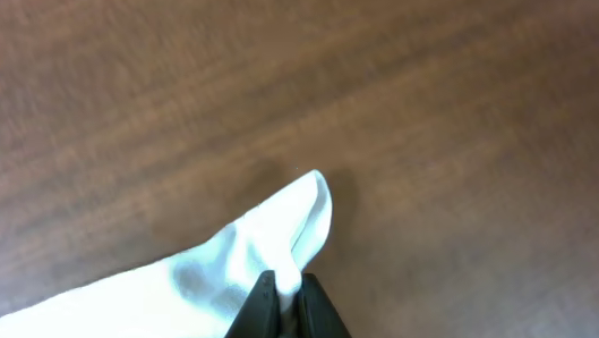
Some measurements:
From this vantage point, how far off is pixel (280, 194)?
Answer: 10.4 cm
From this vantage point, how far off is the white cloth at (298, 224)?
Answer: 10.1 cm
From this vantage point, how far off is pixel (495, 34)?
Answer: 11.7 cm
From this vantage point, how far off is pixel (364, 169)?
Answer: 10.8 cm
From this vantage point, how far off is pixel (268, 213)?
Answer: 10.2 cm
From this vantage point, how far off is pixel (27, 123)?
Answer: 11.0 cm
